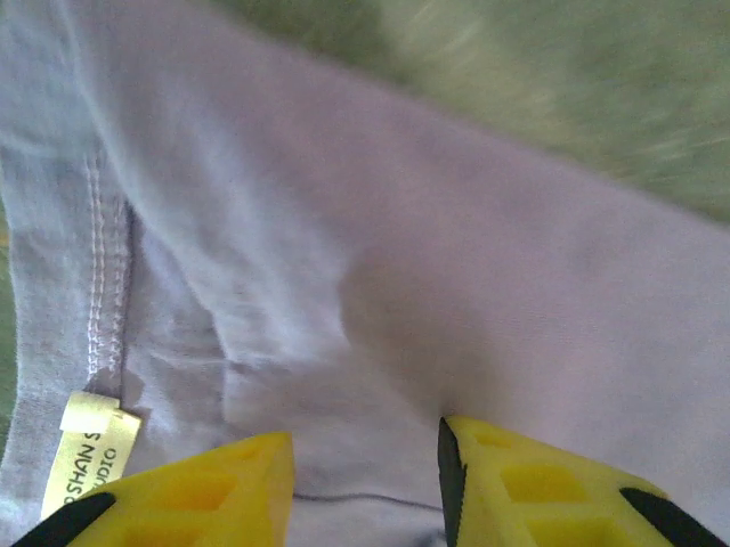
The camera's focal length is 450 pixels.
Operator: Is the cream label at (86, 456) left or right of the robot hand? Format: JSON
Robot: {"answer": "left"}
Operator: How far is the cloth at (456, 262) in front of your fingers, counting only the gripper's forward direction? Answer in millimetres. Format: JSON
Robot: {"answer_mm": 29}
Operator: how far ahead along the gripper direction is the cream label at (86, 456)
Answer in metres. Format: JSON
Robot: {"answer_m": 0.011}
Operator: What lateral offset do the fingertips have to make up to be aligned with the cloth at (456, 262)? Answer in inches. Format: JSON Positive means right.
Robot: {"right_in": 0.8}
